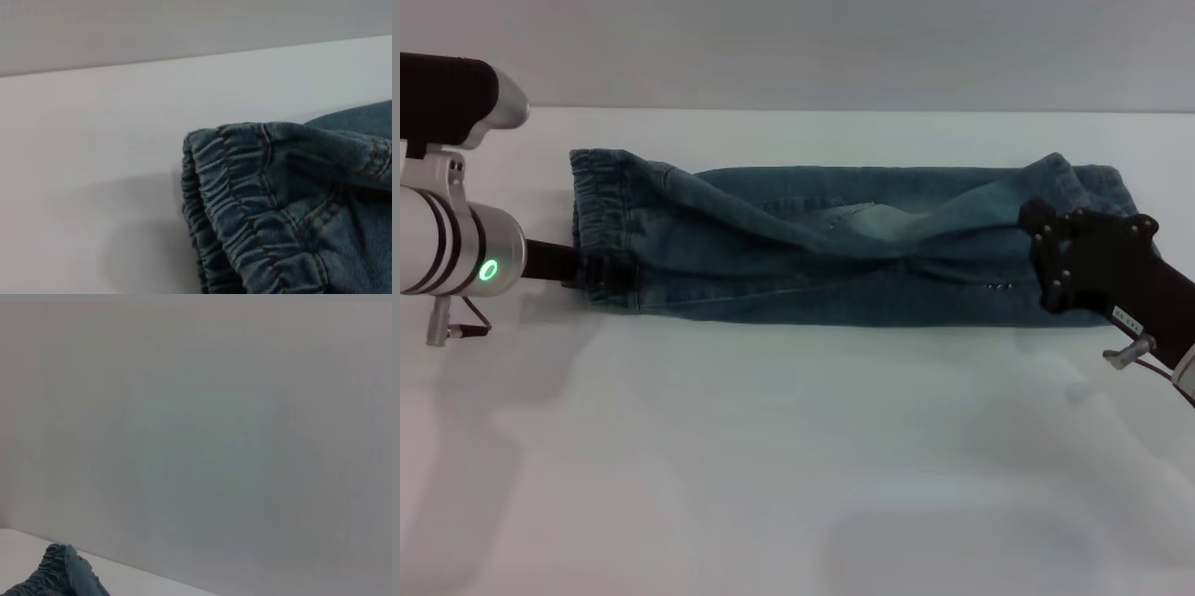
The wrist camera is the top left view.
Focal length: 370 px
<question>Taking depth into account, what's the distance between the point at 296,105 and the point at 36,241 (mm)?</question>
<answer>241 millimetres</answer>
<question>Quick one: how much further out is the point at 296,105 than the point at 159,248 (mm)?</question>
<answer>81 millimetres</answer>
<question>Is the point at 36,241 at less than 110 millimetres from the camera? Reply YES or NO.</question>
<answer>NO</answer>
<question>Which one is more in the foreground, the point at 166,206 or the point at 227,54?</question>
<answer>The point at 166,206</answer>
